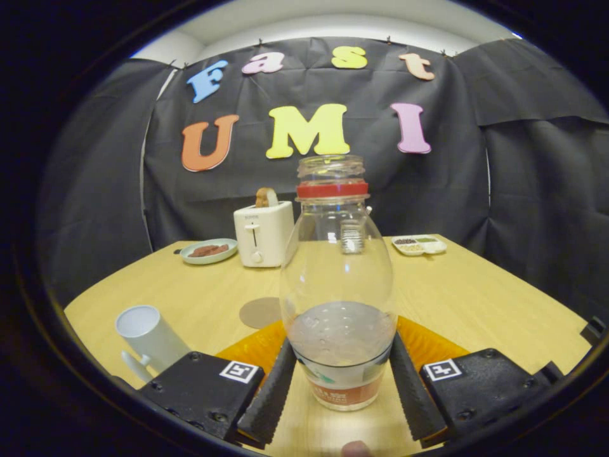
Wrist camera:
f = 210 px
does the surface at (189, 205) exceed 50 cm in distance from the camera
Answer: Yes.
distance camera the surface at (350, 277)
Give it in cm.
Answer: 8.6
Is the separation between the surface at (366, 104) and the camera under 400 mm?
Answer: No.
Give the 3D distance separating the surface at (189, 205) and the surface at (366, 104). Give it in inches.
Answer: 37.7
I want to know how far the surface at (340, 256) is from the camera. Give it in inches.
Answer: 3.4
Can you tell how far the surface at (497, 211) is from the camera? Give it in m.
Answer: 0.646
